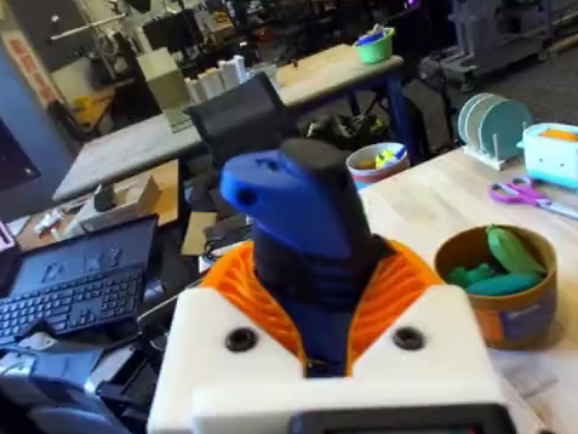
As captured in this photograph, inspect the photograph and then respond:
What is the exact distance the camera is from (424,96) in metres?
3.28

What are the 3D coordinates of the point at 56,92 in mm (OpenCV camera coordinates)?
(-1247, -671, 2462)

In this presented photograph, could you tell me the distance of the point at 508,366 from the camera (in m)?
0.49

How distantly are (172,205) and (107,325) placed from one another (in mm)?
664

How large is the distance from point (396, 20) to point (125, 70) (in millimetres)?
2118

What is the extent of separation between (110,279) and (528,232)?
759mm

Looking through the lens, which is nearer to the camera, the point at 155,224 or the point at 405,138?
the point at 155,224

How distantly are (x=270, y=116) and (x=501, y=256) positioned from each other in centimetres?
110.7

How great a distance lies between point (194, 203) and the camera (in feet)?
4.80

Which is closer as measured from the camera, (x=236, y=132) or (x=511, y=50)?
(x=236, y=132)

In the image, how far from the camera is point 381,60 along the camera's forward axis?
179.3cm

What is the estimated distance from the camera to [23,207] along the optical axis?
2058 mm

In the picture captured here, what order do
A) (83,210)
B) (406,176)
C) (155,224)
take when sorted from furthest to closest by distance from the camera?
(83,210), (155,224), (406,176)

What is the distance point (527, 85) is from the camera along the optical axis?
9.844 ft

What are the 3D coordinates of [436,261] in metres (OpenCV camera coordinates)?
(0.188, 0.056, 0.555)

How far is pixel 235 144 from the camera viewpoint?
153.2 centimetres

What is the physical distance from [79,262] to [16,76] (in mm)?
1411

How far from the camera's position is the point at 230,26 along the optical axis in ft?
9.81

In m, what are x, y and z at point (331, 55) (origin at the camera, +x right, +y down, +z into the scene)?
(0.204, -0.777, 2.107)

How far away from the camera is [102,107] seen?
3.10 m

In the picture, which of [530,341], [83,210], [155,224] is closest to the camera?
[530,341]

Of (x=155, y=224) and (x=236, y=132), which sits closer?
(x=155, y=224)

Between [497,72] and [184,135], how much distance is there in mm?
2662
